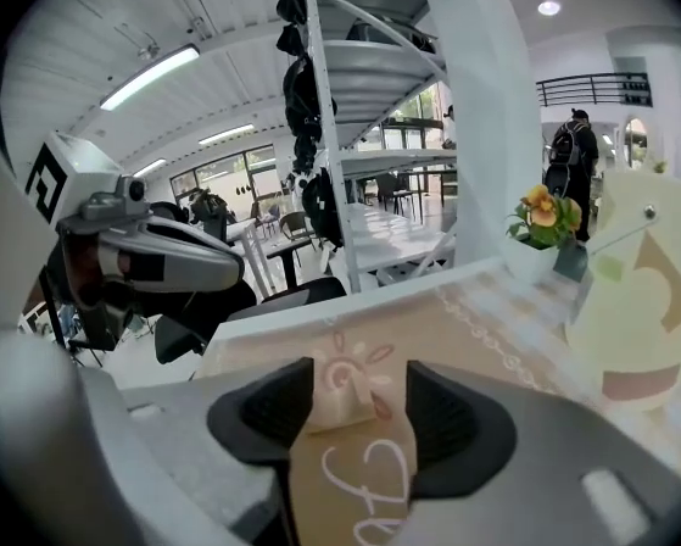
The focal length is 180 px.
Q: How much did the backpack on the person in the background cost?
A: I can't tell its price from a photo.
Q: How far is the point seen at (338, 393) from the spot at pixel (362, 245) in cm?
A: Straight line: 82.6cm.
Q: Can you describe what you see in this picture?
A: Your two dark gripper fingers are over a tan surface with a sun drawing and white lettering, in a bright room with metal shelves, chairs, a potted flower, another robotic device and a person wearing a backpack.
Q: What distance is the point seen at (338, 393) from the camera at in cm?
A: Roughly 15.3cm.
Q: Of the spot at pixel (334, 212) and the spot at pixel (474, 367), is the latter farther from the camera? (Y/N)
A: N
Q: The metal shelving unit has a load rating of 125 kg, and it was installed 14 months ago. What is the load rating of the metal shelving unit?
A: The metal shelving unit is rated for a load of 125 kg.
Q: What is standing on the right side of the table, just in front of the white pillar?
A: It is a small white pot with orange flowers and green leaves.
